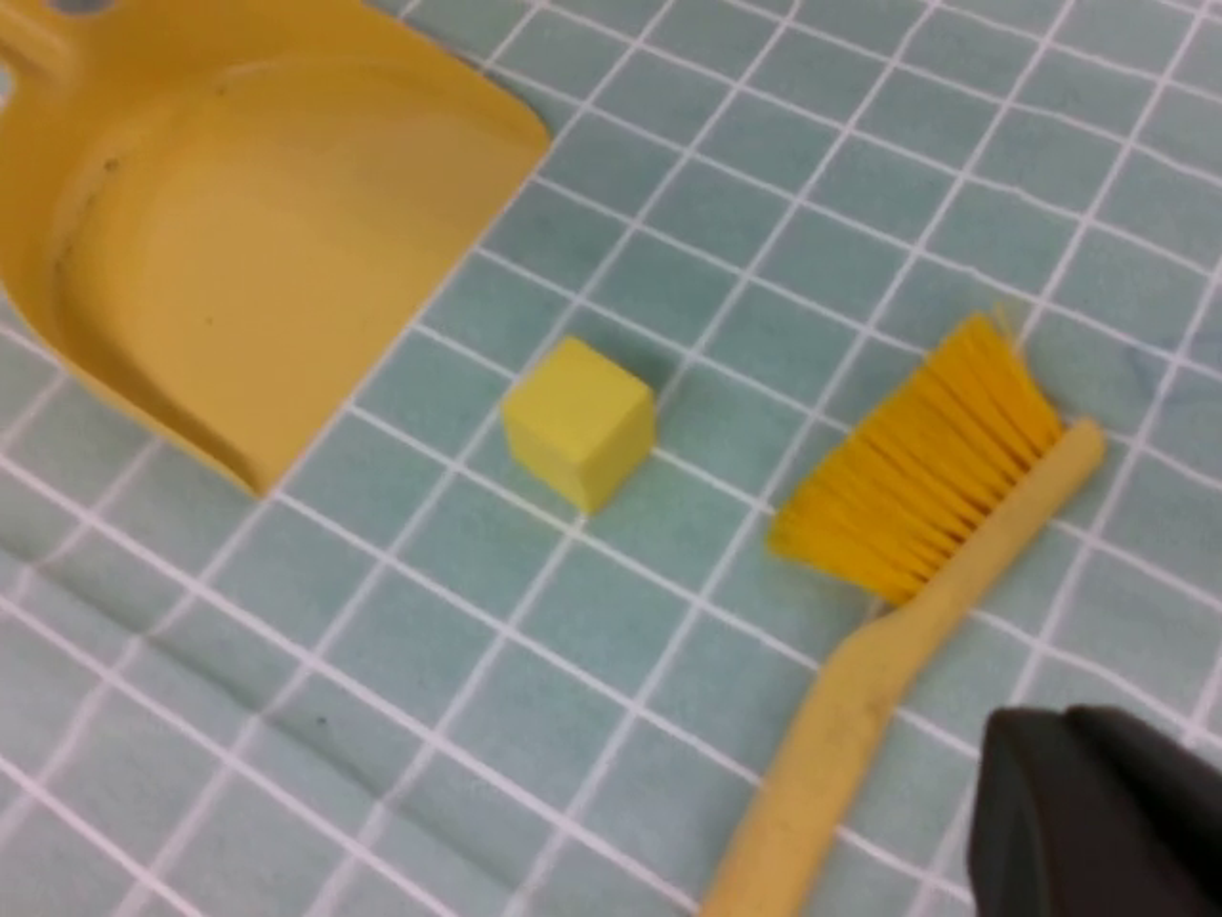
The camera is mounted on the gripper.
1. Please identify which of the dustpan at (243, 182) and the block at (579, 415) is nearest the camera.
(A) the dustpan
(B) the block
B
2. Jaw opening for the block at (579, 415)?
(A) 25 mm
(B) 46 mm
B
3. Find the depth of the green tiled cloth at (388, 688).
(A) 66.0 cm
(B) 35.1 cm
B
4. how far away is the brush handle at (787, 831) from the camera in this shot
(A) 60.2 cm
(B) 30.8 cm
B
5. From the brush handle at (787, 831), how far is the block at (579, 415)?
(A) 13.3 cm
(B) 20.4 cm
A
